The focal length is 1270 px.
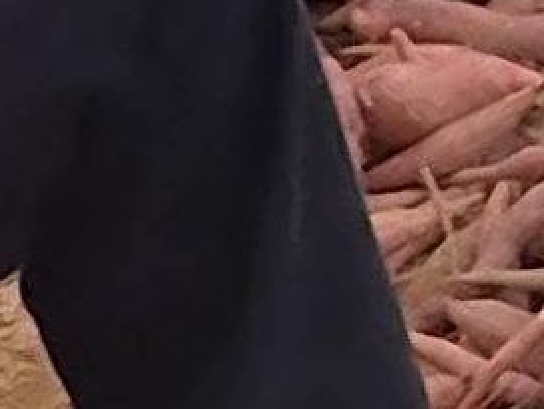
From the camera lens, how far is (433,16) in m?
1.23

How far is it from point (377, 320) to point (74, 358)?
127 mm

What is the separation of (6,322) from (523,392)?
35.7 cm

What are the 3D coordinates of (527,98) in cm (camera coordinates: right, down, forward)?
(22.0, -9.1, 109.5)

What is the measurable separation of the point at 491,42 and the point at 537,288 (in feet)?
1.26

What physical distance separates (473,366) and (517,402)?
0.120 ft

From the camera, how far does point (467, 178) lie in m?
1.02

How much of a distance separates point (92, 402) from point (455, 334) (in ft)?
1.24

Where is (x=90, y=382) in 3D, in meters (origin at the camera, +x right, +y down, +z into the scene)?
(-0.075, 0.073, 0.526)

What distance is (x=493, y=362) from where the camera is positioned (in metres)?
0.81

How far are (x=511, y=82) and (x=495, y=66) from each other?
23 millimetres

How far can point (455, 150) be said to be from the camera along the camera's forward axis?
3.435ft

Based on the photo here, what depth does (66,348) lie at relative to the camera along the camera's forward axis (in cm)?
52.6

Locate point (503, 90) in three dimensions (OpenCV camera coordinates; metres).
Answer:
(0.201, -0.099, 1.103)

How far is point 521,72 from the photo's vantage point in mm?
1116

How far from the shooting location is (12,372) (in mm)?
857

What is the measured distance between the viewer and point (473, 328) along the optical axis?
85.0cm

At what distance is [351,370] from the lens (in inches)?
20.68
